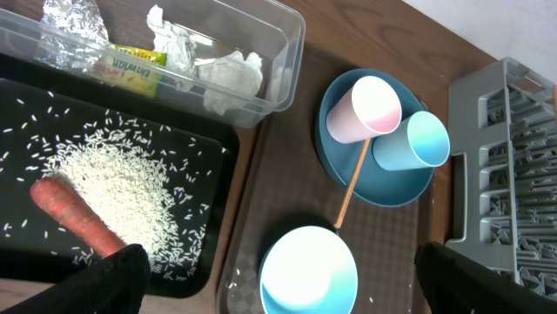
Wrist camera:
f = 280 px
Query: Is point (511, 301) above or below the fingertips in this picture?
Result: Below.
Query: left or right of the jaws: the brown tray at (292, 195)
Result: right
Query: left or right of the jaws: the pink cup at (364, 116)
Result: right
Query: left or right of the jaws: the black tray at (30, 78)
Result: left
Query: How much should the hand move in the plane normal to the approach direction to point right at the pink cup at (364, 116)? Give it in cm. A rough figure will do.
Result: 11 to the right / 4 down
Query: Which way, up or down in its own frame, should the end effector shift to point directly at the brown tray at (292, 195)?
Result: down
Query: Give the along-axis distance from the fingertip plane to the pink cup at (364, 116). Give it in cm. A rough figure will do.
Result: 27
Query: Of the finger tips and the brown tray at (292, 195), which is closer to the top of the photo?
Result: The brown tray at (292, 195).
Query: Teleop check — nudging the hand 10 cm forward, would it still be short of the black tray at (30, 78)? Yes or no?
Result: Yes.
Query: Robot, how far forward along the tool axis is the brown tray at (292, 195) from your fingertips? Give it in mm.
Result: 246
